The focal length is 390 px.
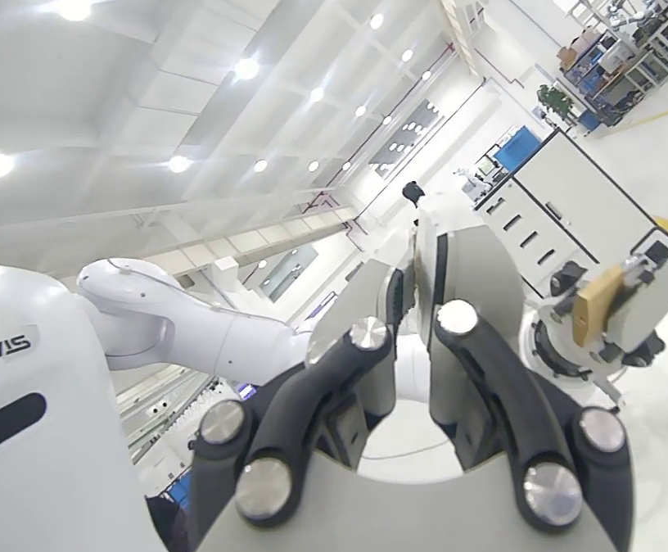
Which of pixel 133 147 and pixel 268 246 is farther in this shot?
pixel 268 246

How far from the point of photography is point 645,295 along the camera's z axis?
20.1 cm

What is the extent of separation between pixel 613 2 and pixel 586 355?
6932mm

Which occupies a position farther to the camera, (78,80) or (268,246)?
(268,246)

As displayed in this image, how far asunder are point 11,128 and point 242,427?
4250 millimetres

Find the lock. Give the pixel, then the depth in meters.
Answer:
(593, 307), 0.216 meters

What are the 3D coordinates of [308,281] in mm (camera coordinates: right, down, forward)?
(-378, 84, 6665)

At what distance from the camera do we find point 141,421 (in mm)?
6337

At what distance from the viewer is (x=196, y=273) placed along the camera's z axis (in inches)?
248.79

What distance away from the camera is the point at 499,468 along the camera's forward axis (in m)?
0.066

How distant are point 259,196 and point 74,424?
20.269ft

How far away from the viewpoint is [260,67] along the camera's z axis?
4.386m

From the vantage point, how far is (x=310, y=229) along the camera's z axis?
6.814m

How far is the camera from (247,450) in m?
0.076

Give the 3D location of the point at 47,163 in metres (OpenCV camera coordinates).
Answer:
(-2.590, -1.013, 3.704)

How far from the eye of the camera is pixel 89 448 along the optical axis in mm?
377

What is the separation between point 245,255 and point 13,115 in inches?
141.53

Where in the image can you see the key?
(412, 255)
